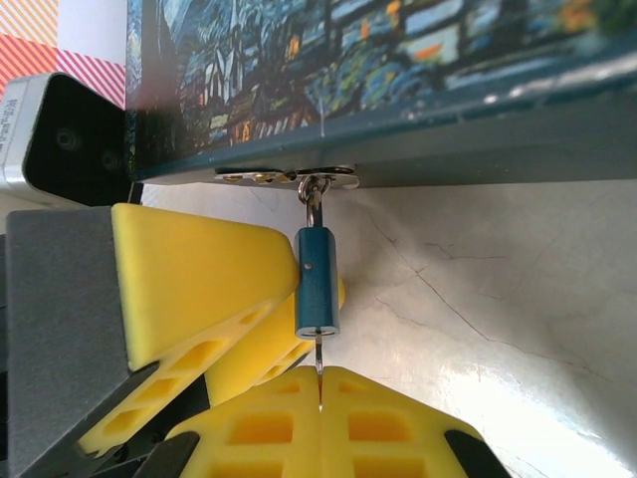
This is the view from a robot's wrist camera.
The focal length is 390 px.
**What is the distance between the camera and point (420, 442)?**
It's 0.060 m away.

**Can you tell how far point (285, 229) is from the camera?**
The camera is 0.196 m from point (285, 229).

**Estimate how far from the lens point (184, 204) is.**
About 0.318 m.

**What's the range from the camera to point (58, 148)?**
Looks like 0.129 m.

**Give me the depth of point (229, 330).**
0.081 m, roughly.

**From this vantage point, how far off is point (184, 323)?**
0.071 m.

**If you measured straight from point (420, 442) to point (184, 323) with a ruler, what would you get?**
Approximately 0.045 m.

